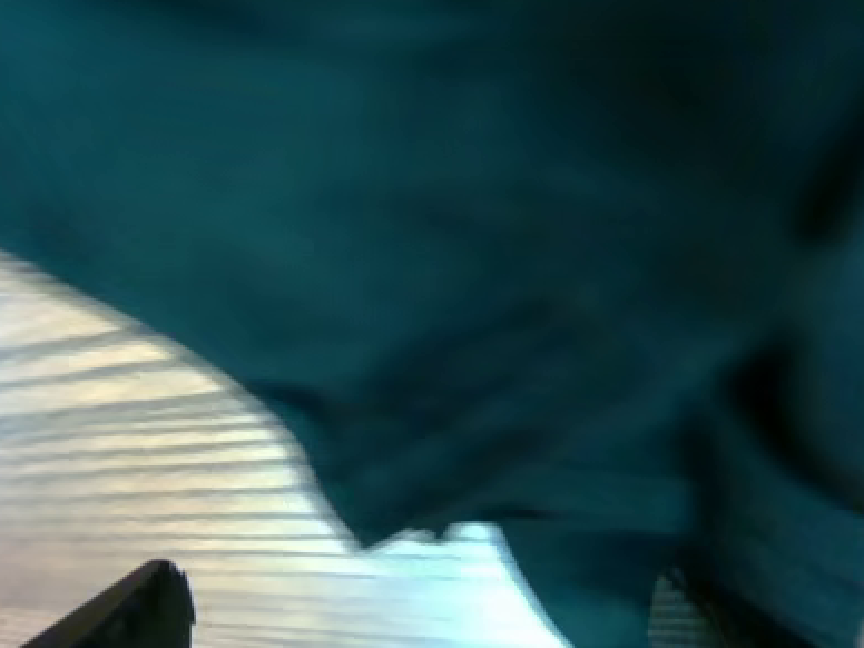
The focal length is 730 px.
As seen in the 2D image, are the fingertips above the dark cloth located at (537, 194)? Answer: no
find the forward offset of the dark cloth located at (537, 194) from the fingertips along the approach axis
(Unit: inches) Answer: about 3.3in
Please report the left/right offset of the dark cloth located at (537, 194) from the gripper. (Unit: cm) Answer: right 2.5cm
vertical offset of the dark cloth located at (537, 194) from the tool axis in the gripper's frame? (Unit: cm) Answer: up 3.4cm
